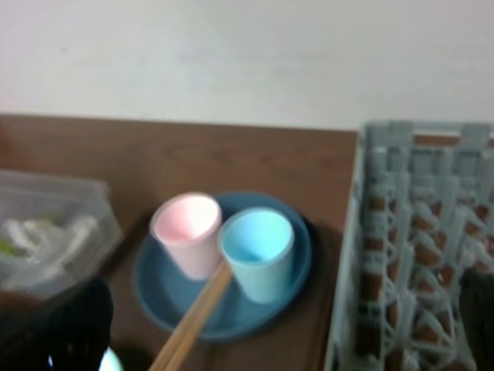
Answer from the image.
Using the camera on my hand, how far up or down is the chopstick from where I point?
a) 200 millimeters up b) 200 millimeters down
b)
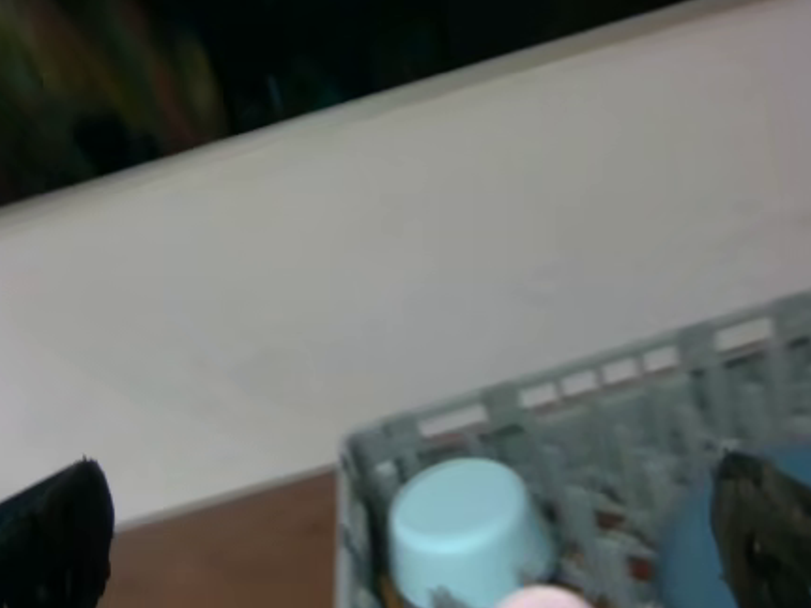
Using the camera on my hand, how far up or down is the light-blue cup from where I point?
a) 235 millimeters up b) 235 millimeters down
b)
